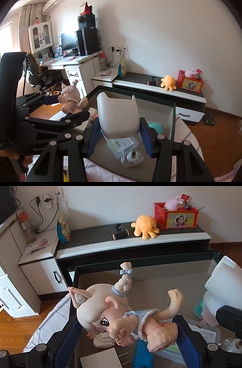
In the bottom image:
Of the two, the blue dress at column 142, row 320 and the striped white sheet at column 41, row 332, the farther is the striped white sheet.
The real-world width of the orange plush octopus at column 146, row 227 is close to 18 cm.
